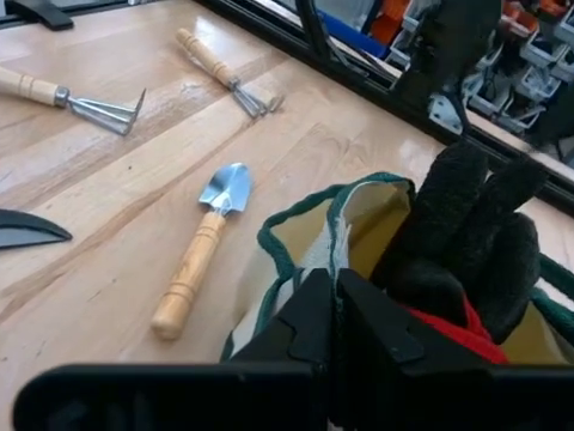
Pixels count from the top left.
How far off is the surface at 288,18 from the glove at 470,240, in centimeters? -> Approx. 52.3 cm
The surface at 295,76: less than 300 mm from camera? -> No
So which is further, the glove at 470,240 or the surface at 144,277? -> The surface at 144,277
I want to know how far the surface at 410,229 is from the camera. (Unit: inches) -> Approx. 5.8 in
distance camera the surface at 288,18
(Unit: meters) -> Approx. 0.571 m
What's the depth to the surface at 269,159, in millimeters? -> Approx. 360 mm
